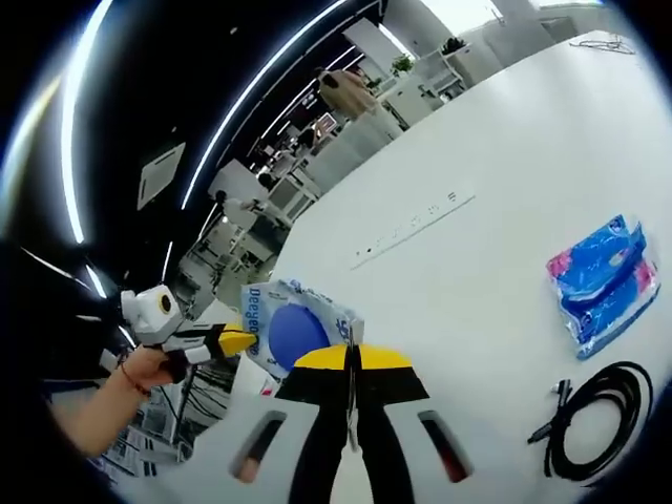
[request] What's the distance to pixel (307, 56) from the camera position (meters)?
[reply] 3.726 meters.
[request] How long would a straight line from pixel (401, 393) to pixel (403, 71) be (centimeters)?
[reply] 349.4 centimeters.
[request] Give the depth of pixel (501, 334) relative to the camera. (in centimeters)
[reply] 17.7 centimeters.
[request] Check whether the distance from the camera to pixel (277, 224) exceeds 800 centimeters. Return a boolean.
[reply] False
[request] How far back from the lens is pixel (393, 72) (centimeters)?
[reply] 259.8 centimeters.
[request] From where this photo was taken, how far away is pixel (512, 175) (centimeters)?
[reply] 28.0 centimeters.
